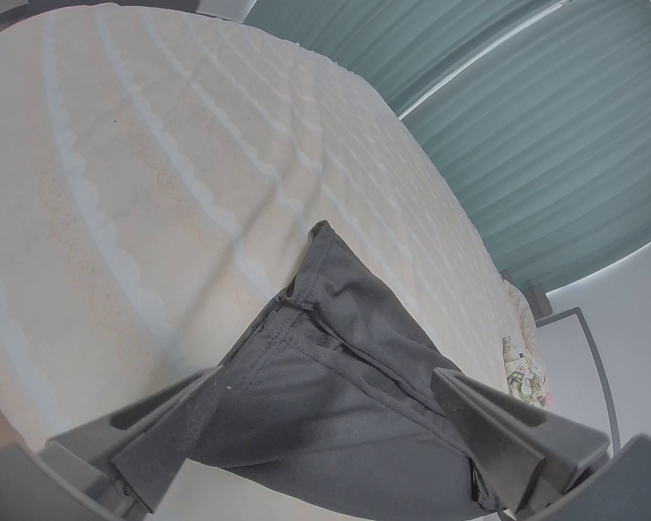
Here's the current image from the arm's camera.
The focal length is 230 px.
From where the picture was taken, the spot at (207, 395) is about 76 mm away.
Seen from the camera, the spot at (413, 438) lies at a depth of 184 mm.
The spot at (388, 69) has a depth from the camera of 1209 mm.
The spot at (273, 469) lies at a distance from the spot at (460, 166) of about 1785 mm.
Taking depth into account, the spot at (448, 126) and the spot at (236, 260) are 1684 mm apart.
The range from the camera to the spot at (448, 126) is 1270 mm.
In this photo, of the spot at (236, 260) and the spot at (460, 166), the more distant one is the spot at (460, 166).
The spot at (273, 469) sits 104 mm from the camera.
